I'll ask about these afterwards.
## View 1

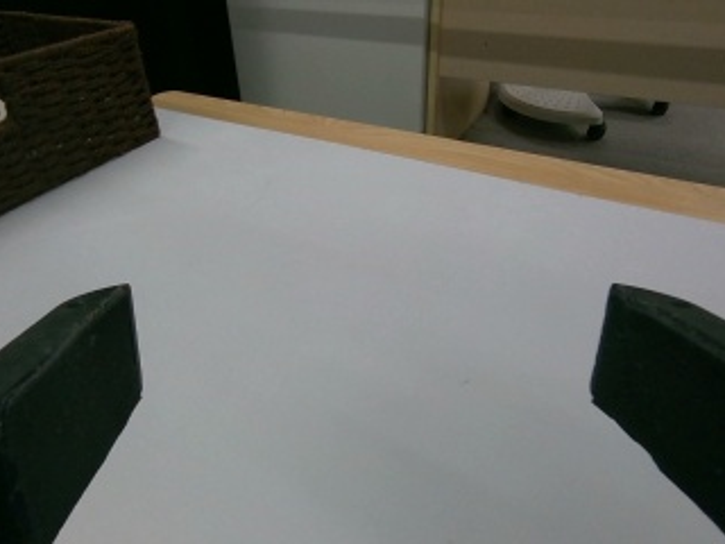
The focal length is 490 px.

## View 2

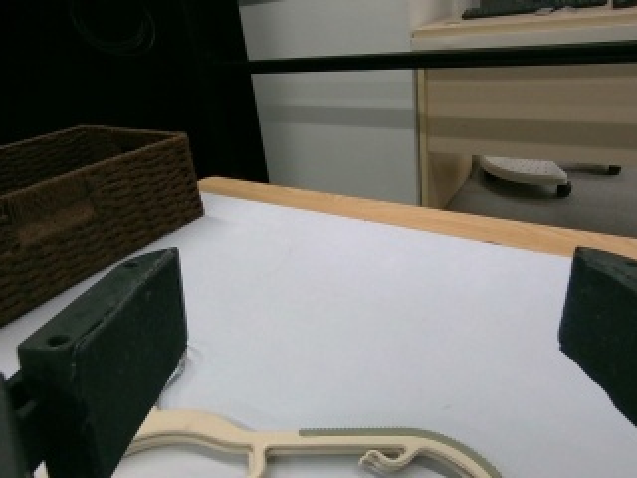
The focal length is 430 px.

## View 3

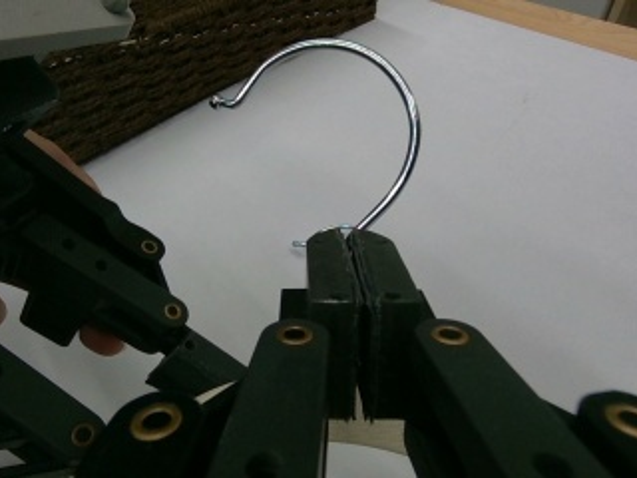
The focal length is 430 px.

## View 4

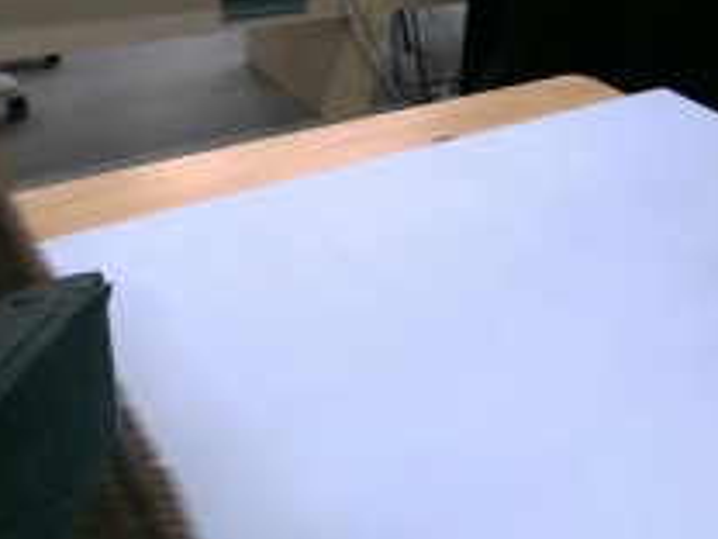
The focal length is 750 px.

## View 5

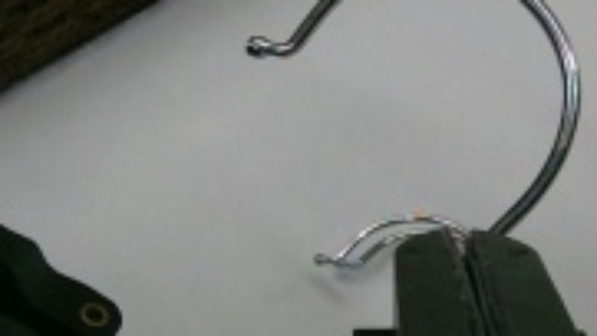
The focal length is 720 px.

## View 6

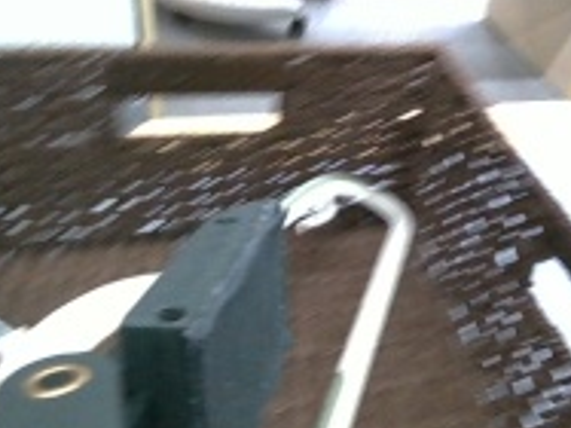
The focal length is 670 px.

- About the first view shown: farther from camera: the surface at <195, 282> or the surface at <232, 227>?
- the surface at <232, 227>
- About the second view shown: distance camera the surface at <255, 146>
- around 68.4 in
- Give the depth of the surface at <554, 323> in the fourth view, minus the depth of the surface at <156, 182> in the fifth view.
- 5.9 in
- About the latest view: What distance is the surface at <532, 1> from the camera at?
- around 74.9 in
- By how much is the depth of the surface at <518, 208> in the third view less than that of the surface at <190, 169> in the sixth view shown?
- 4.9 in
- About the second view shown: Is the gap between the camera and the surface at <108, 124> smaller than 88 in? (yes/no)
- yes
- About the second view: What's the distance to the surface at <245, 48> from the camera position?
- around 61.6 in
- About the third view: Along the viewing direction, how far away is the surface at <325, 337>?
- around 2.7 in
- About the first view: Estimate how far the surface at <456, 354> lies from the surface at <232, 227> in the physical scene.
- around 8.2 in
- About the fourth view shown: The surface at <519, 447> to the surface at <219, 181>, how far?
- around 12.1 in
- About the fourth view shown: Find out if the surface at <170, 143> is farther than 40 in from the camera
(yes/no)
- yes
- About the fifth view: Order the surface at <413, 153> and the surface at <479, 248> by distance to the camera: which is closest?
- the surface at <479, 248>
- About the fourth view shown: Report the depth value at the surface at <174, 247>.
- around 17.6 in
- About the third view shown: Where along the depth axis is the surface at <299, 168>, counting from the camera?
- around 11.6 in
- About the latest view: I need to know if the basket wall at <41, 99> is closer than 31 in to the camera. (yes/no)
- yes
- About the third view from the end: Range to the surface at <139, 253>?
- around 17.2 in
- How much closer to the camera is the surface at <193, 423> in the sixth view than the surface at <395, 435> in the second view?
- 7.8 in
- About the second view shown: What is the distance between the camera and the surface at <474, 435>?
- around 10.5 in
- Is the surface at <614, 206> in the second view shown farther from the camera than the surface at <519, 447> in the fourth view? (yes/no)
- yes
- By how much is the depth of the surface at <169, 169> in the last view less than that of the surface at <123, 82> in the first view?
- 4.1 in
